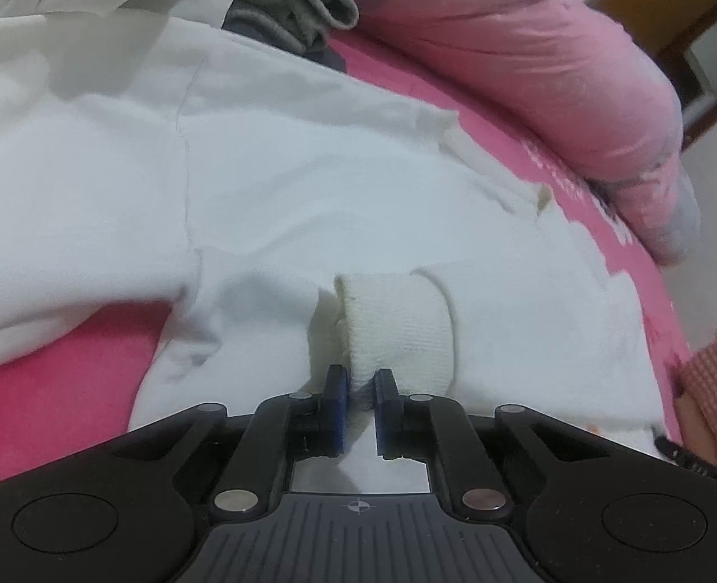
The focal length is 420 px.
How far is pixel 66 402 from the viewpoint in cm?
9.7

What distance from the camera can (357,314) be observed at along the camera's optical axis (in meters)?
0.155

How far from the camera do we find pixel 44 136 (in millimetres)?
129

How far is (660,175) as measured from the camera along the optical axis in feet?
2.182

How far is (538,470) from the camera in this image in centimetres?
6.6

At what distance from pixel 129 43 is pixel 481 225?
25.9 centimetres

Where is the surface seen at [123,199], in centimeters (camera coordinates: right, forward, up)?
(-9.3, 14.4, 3.6)

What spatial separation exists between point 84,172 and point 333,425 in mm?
136

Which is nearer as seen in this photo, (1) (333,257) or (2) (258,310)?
(2) (258,310)

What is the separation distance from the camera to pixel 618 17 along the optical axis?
1.521 metres

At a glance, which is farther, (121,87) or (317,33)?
(317,33)

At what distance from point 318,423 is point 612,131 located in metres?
0.607

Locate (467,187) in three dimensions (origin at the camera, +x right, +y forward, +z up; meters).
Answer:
(0.088, 0.322, 0.083)

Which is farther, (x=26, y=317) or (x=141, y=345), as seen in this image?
(x=141, y=345)

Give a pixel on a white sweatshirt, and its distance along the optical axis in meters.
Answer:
[303,181], 0.217 meters

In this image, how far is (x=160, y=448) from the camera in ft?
0.251

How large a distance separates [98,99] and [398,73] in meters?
0.313

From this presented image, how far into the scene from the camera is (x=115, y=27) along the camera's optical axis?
0.437 ft
